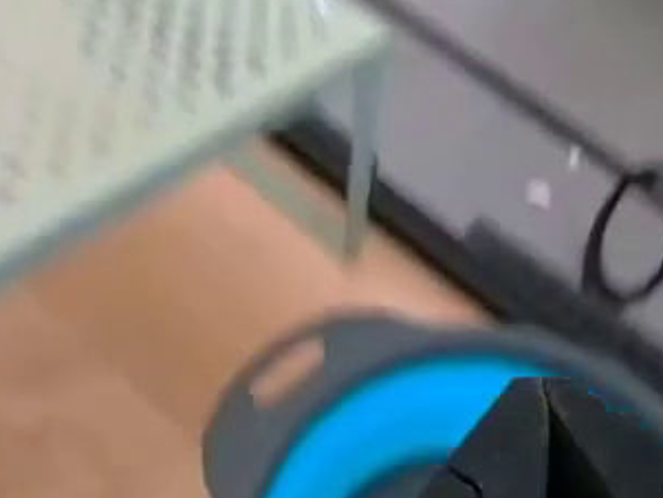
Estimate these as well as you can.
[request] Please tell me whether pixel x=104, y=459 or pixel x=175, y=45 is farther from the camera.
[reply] pixel x=104, y=459
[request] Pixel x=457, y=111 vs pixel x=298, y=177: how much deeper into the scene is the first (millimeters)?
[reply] 1295 millimeters
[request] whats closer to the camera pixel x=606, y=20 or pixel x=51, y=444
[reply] pixel x=51, y=444
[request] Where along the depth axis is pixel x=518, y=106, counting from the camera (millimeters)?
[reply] 1778 millimeters
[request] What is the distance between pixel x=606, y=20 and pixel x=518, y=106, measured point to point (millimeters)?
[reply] 532 millimeters
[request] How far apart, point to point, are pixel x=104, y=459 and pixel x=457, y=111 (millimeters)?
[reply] 1526 millimeters
